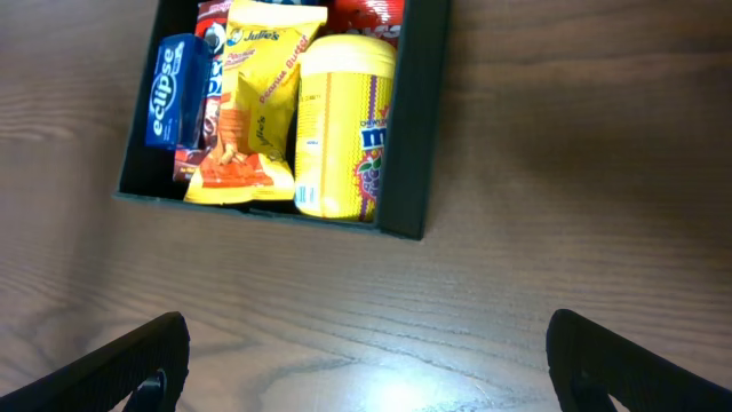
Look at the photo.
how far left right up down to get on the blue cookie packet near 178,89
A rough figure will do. 13 centimetres to the left, 4 centimetres up
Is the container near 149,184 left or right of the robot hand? left
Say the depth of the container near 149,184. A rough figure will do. 27 centimetres
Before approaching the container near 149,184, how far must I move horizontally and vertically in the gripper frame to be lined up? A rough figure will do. 16 centimetres to the left, 3 centimetres down
